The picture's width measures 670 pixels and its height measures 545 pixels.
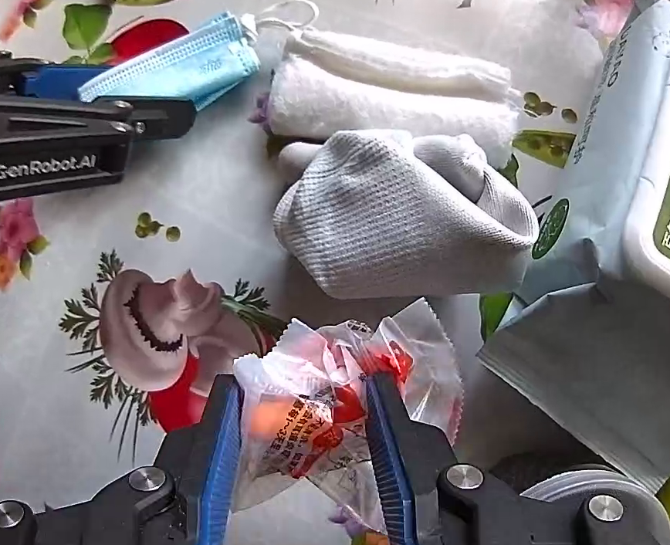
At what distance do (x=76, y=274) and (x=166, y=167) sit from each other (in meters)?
0.072

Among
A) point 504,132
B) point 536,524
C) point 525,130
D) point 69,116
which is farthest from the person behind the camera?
point 525,130

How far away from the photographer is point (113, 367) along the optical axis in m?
0.203

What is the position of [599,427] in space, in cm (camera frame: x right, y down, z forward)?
(9.3, 5.4, 14.2)

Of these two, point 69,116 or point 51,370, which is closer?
point 69,116

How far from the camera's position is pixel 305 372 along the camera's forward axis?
118 mm

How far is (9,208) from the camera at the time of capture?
22.9 cm

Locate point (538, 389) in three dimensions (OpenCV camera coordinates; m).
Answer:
(0.069, 0.040, 0.148)

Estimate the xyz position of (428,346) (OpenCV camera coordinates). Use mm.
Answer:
(26, 20, 126)

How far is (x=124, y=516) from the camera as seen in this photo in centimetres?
6.4

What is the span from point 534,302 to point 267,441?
9.7cm

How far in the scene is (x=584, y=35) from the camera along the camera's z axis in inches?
7.55

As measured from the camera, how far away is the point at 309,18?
214mm

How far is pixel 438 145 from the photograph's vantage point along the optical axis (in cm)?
14.8

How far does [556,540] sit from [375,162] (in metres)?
0.119

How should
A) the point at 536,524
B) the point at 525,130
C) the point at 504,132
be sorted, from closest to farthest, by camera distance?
the point at 536,524 < the point at 504,132 < the point at 525,130

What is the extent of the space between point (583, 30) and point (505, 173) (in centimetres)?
9.6

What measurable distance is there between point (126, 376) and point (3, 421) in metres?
0.096

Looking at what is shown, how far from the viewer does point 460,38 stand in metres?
0.201

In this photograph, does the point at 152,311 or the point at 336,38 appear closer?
the point at 336,38

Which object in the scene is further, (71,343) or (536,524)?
(71,343)

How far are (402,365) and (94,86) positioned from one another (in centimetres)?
18.2

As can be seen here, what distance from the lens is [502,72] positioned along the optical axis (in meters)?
0.170
